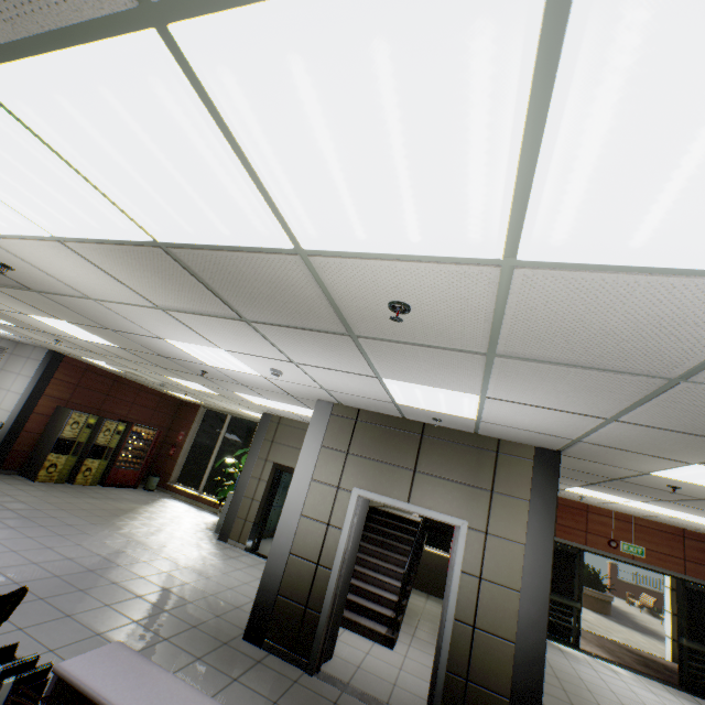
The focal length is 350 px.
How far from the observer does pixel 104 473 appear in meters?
10.9

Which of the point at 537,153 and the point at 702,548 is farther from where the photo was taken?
the point at 702,548

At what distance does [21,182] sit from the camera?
6.35ft

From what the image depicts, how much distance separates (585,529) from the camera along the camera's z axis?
904cm

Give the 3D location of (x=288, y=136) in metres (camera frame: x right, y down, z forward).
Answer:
(-0.22, -0.73, 1.19)

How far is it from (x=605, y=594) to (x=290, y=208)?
952 inches

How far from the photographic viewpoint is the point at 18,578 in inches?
176

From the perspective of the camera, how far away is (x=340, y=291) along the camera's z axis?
2.11m

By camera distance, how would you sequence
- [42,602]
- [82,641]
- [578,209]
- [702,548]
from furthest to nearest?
[702,548] > [42,602] > [82,641] > [578,209]

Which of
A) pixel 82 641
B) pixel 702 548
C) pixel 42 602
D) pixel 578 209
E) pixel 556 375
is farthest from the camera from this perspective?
pixel 702 548

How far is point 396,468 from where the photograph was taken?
16.2ft

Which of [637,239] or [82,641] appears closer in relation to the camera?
[637,239]

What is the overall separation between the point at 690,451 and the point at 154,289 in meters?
4.82

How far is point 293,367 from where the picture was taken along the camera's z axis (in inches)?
164

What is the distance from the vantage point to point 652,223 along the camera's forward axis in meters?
1.12

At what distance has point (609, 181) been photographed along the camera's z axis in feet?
3.40

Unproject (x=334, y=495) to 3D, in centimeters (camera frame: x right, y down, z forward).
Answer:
(-26, 203, 502)

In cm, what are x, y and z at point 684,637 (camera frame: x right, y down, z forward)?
(747, 641, 793)

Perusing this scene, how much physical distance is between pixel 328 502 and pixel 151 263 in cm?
389

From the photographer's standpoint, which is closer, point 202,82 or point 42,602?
point 202,82

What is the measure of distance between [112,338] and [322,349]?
426 centimetres

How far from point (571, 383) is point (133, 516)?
395 inches

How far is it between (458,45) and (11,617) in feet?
19.6
